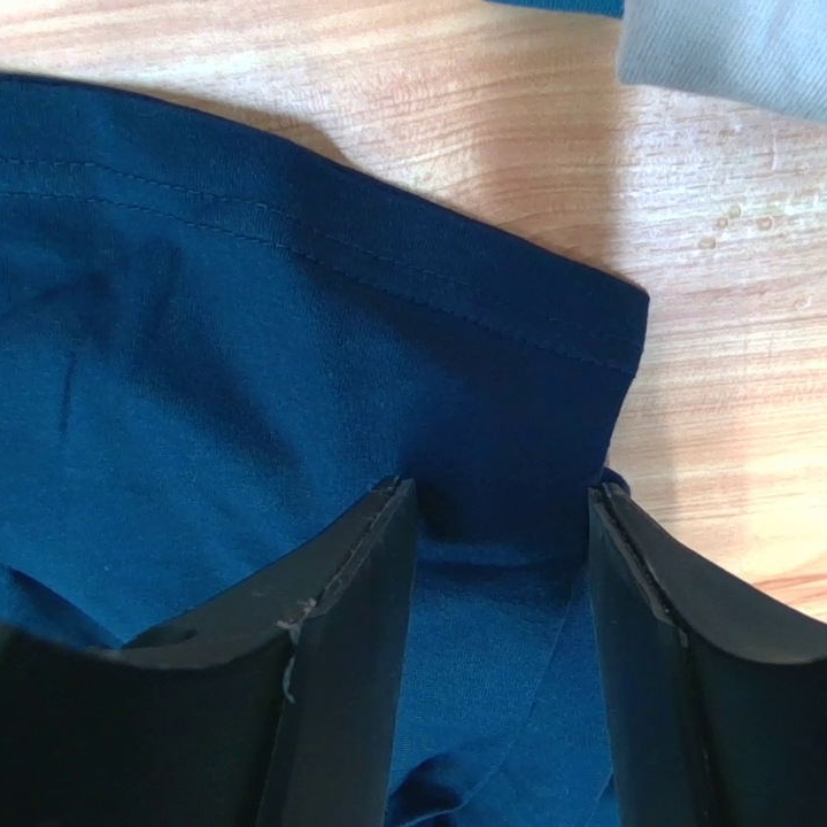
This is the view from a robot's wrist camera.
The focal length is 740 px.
[INFO] tool tip to the navy cloth near (138,331) along axis: 3.6 centimetres
[INFO] the navy cloth near (138,331) left/right of gripper: left
